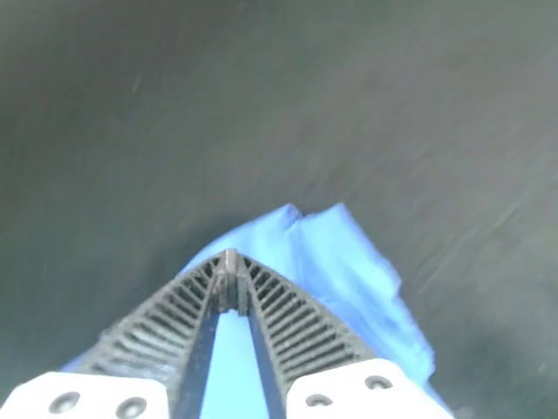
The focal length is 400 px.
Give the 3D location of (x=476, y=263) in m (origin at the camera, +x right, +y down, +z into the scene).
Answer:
(0.107, 0.030, 0.206)

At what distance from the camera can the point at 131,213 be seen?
225 mm

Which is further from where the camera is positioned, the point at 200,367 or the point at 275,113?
the point at 275,113

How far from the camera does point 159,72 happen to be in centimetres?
25.1

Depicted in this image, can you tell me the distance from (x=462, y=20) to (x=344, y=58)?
7.7 centimetres

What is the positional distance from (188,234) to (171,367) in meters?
0.14

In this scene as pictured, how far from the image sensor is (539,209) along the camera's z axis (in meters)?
0.21

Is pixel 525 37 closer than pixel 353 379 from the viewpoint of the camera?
No

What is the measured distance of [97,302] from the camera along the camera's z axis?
0.701ft

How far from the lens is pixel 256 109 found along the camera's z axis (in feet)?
0.79

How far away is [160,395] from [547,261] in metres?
0.21

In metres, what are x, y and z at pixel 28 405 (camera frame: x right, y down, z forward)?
(-0.042, 0.035, 0.068)

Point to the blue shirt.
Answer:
(349, 263)

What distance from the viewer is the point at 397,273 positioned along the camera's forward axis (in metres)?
0.21

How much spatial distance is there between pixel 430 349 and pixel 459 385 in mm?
20

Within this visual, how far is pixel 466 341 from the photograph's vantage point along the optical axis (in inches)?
7.71

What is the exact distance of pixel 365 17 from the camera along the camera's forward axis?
253 millimetres
